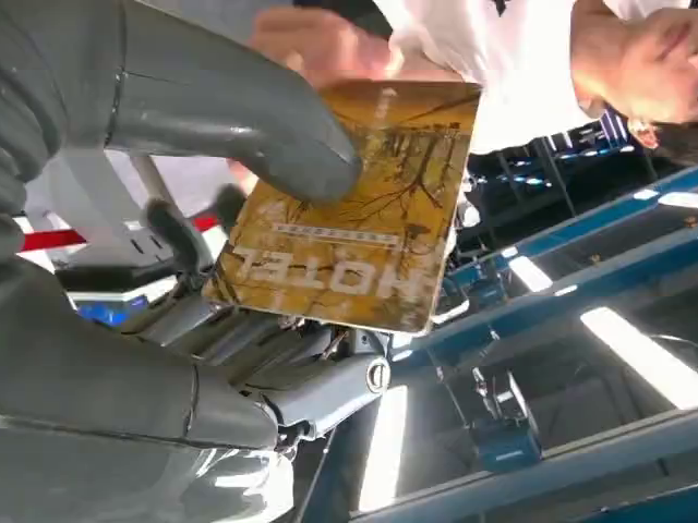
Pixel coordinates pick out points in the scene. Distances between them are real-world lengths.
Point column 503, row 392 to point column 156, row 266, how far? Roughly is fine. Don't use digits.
One hundred fifty-four centimetres.
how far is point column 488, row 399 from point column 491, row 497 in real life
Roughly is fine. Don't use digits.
Fifty-three centimetres.
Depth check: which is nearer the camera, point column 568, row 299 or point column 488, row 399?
Point column 488, row 399.
